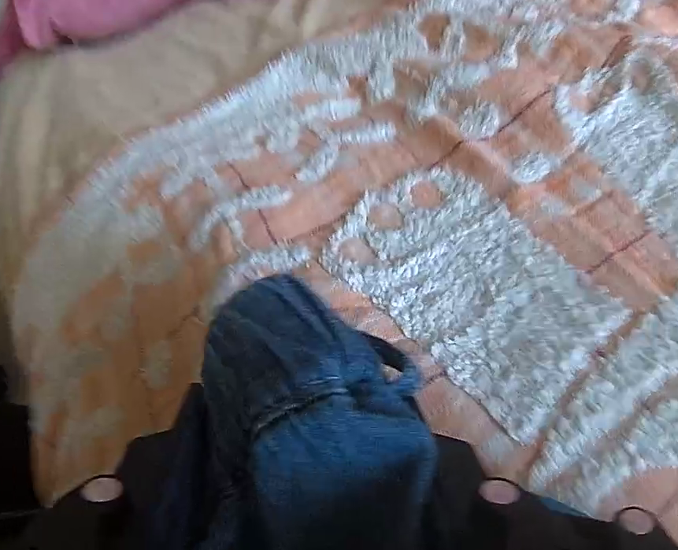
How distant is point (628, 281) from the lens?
14.9 cm

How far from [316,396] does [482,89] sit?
0.601 ft

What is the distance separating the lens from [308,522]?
0.274 feet

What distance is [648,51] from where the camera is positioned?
0.19m

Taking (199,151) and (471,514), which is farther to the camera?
(199,151)

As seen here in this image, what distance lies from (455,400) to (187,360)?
0.321 ft

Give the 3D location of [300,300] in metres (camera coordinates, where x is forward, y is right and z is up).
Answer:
(0.115, -0.009, -0.006)

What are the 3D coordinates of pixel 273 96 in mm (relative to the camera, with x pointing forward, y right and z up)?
(265, -37, 104)

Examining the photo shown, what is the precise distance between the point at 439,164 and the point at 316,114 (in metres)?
0.08

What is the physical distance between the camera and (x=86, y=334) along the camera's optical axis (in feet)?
0.68

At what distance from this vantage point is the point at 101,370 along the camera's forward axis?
19.4cm

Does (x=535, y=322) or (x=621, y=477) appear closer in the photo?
(x=621, y=477)

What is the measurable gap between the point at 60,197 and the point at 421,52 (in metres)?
0.24

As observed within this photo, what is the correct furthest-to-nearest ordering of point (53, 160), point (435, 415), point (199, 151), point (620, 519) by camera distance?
point (53, 160) → point (199, 151) → point (435, 415) → point (620, 519)

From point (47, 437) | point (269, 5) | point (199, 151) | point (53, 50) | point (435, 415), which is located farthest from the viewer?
point (53, 50)

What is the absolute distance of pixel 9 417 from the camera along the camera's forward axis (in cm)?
22.1

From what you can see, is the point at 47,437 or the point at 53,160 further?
the point at 53,160

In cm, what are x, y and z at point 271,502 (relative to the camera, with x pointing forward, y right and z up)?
(8.5, -1.2, -4.4)

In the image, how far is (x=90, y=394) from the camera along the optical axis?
0.19m

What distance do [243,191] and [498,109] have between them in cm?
12.3

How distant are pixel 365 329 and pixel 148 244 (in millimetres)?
118

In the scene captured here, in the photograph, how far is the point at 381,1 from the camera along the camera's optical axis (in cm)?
30.2

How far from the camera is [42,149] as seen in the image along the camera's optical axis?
31.4 cm
